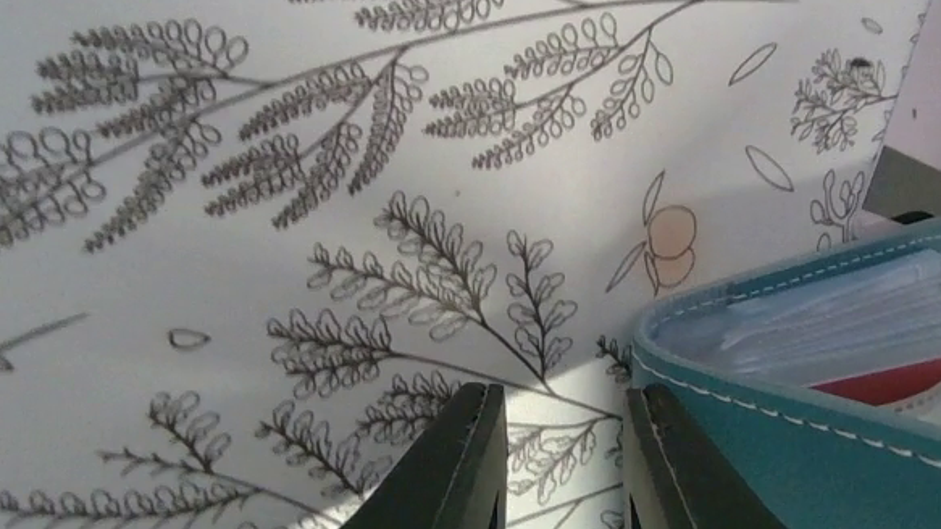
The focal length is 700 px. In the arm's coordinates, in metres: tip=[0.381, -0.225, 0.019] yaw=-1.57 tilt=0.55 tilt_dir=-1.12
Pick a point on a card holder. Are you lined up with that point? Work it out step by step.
Card holder: at (882, 484)
Going straight down, the gripper lands at: (536, 389)
Offset right in the image ≈ 0.023 m
Offset up in the image ≈ 0.001 m
Image right, in the arm's axes = (cos(yaw), sin(yaw)) = (cos(-1.57), sin(-1.57)) = (0.001, -1.000)
Image up, in the arm's axes = (-sin(yaw), cos(yaw)) = (1.000, 0.001)
Move = offset right × image right + offset up × image up = 0.023 × (0.001, -1.000) + 0.001 × (1.000, 0.001) = (0.001, -0.023) m
New position = tip + move = (0.381, -0.225) + (0.001, -0.023) = (0.382, -0.248) m
Distance to move = √(0.001² + (-0.023)²) = 0.023 m
Lined up (within 0.02 m)? 0.023 ≥ 0.02, so no
